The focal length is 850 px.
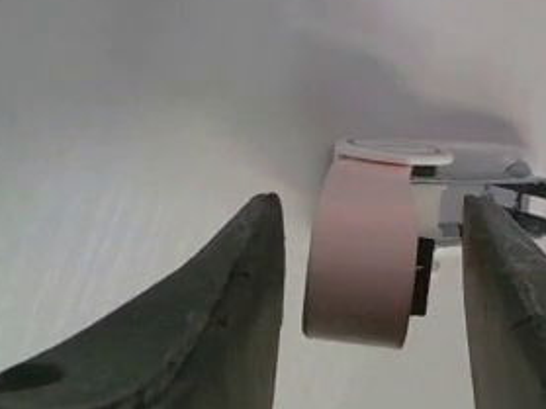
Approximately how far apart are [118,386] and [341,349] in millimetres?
136

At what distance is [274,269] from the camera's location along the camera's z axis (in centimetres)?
13.2

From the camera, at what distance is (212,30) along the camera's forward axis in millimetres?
176

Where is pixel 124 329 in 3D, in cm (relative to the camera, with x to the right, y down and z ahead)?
(-1.5, 1.3, 9.2)

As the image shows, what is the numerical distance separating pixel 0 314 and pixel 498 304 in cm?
10.4

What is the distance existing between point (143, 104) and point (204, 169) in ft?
0.062

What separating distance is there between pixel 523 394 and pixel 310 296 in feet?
0.153

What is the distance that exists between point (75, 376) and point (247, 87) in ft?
0.365

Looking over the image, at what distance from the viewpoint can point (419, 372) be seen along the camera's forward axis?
0.217m

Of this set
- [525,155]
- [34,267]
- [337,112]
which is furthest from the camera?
[525,155]

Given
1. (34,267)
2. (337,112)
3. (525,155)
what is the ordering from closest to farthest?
1. (34,267)
2. (337,112)
3. (525,155)

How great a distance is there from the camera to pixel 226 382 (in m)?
0.094

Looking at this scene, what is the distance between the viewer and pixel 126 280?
7.05 inches

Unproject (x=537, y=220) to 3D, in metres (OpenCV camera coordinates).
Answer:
(0.067, 0.004, 0.208)

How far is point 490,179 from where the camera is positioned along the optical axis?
0.200 m

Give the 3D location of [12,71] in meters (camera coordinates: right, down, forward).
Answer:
(-0.047, -0.025, 0.162)

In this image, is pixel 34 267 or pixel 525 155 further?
pixel 525 155

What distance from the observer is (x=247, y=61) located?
0.180 meters

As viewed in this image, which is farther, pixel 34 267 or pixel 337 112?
pixel 337 112

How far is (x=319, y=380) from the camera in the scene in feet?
0.669

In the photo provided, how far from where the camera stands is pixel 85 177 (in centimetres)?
17.1

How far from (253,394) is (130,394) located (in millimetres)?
45
